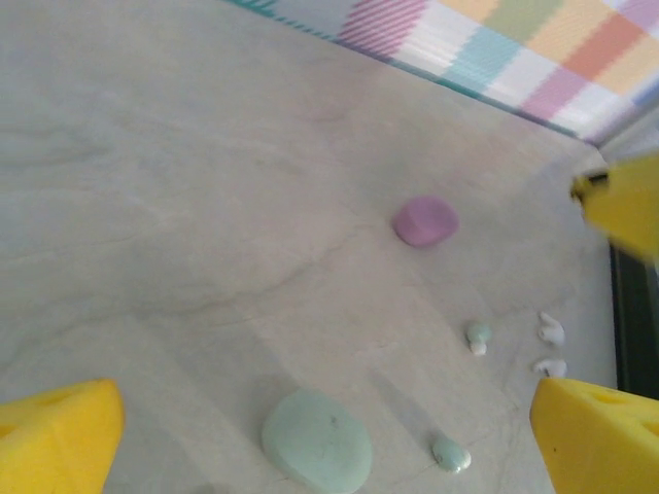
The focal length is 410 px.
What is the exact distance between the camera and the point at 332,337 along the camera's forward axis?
269 millimetres

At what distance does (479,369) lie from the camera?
12.44 inches

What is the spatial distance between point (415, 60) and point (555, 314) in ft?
1.247

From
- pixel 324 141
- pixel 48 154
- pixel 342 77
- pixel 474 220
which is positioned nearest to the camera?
pixel 48 154

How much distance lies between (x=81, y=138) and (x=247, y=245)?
12.7 cm

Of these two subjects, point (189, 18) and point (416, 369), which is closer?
point (416, 369)

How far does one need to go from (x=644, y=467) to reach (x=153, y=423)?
196 mm

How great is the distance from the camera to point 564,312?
0.413 metres

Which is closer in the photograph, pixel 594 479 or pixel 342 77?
pixel 594 479

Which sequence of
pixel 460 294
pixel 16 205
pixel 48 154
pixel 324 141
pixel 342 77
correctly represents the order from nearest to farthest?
pixel 16 205 → pixel 48 154 → pixel 460 294 → pixel 324 141 → pixel 342 77

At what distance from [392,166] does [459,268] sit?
0.393 feet

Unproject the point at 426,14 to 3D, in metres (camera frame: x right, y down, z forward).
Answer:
(0.131, -0.296, 0.508)

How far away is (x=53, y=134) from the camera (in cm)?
25.1

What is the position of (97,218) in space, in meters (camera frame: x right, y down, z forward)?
(-0.133, -0.017, 0.236)

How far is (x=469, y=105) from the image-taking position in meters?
0.573

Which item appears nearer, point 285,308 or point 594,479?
point 594,479

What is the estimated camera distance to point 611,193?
0.578 feet

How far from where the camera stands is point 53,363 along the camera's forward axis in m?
0.190

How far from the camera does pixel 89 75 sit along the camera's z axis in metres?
0.288

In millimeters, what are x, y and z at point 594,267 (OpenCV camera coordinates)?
(337, 23, 498)

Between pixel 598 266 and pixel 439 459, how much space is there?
1.269 feet

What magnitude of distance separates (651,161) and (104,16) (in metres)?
0.407

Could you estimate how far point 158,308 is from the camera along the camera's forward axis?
22.6 cm
